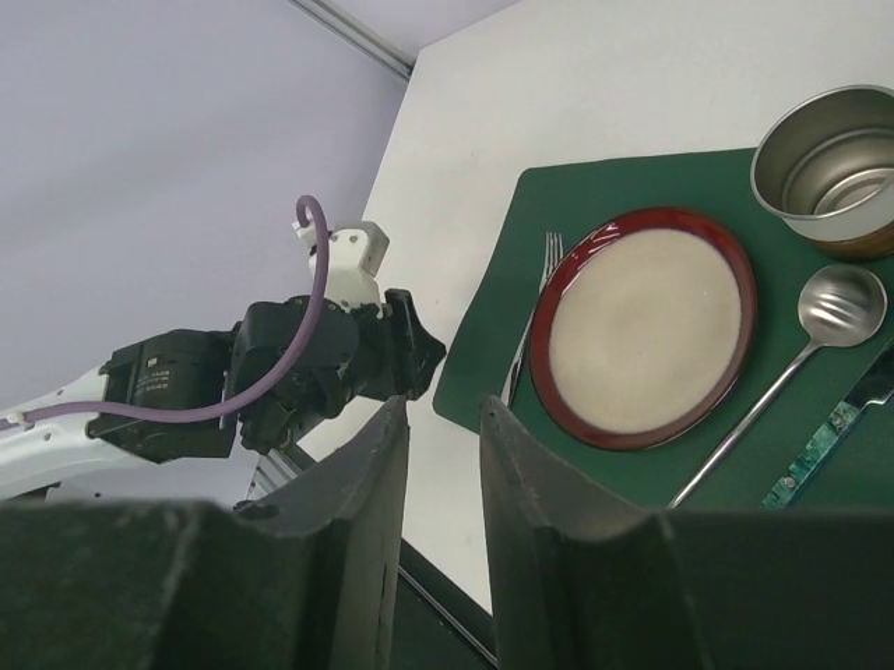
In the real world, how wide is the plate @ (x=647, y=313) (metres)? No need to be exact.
Maybe 0.20 metres.

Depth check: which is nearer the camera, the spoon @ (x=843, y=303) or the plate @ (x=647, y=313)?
Closer: the spoon

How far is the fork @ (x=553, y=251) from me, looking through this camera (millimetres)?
I'd say 546 millimetres.

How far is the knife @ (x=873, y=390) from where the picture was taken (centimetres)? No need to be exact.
Around 32 centimetres.

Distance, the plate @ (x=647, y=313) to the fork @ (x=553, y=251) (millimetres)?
About 139 millimetres, straight-line.

